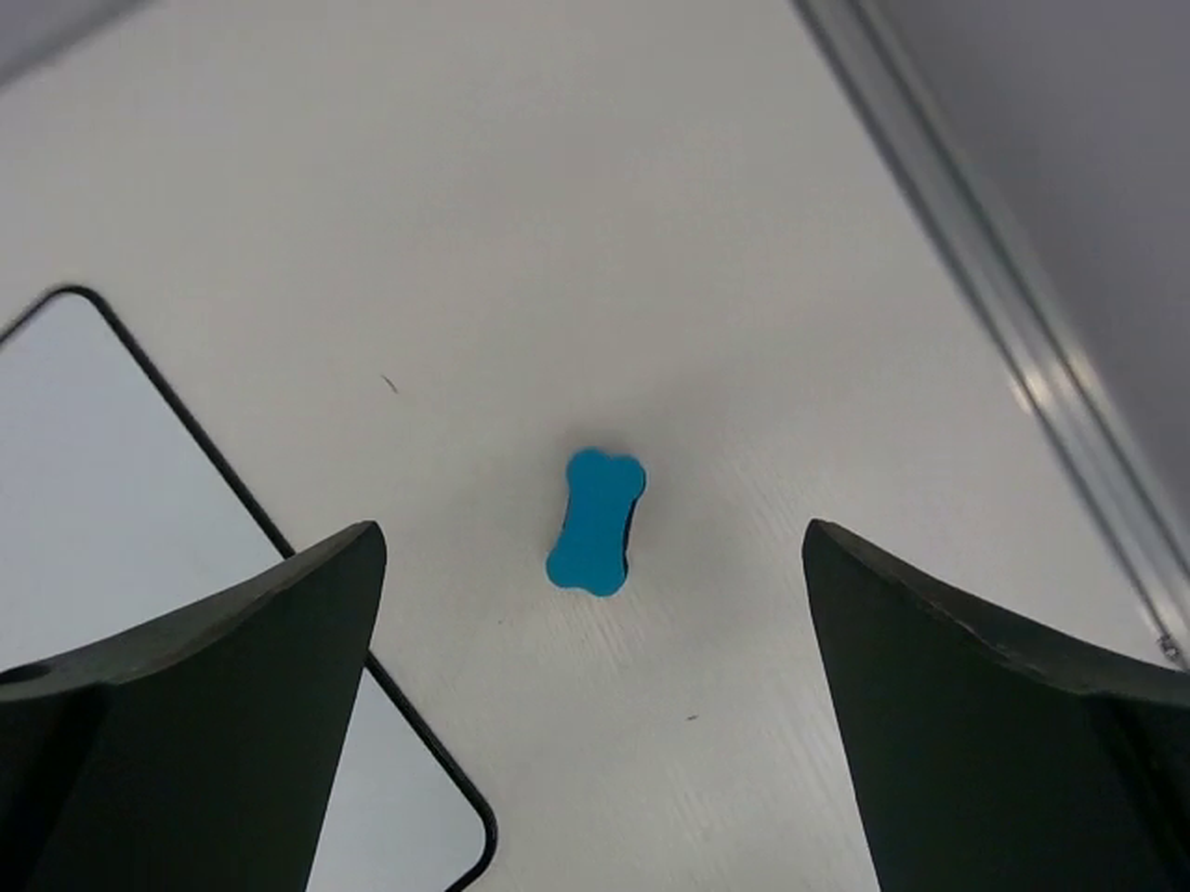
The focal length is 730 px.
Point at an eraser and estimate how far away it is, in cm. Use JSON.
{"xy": [597, 521], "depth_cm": 36.6}
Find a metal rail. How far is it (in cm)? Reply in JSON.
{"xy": [1004, 316], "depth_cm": 37.6}
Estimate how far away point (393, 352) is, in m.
0.405
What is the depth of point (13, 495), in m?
0.429
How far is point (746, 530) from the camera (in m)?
0.373
